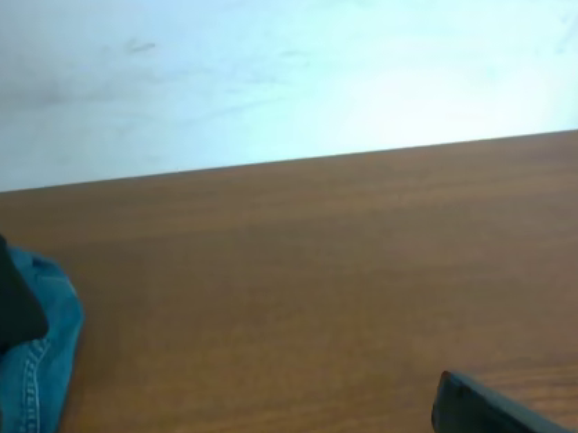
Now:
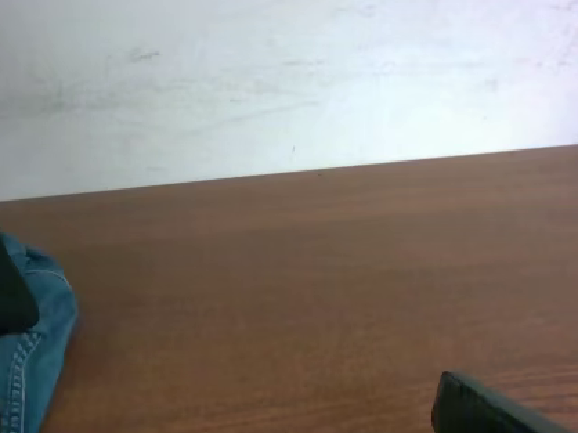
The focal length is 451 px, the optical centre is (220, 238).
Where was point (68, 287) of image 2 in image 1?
[73, 292]
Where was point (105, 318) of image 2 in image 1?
[110, 320]
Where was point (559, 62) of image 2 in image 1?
[556, 50]
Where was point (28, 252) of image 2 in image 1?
[34, 261]
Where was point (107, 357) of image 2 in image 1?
[113, 360]
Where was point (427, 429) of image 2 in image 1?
[412, 431]
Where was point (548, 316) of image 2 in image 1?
[527, 318]
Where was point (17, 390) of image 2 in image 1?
[31, 397]
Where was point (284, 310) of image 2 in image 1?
[279, 312]
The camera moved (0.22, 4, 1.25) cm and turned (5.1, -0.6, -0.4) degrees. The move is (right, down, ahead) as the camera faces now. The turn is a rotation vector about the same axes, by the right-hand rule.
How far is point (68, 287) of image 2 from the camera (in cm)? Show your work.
Same point in image 1: (73, 292)
Lens distortion: small
With the camera's turn undone = (73, 292) rotated by (-5.1, 0.6, 0.4) degrees = (76, 332)
Disparity in y = 332 - 287 = 45 px
Pixels from centre = 332 - 238 = 94 px
Depth = (focal length * move down - pixels from centre * move ahead) / disparity = (451 * 4 - 94 * 1.25) / 45 = (1804 - 117.5) / 45 = 1686.5 / 45 = 37.5 cm
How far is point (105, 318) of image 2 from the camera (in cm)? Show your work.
Same point in image 1: (110, 320)
Lens distortion: small
With the camera's turn undone = (110, 320) rotated by (-5.1, 0.6, 0.4) degrees = (112, 361)
Disparity in y = 361 - 318 = 43 px
Pixels from centre = 361 - 238 = 123 px
Depth = (focal length * move down - pixels from centre * move ahead) / disparity = (451 * 4 - 123 * 1.25) / 43 = (1804 - 153.75) / 43 = 1650.25 / 43 = 38.4 cm
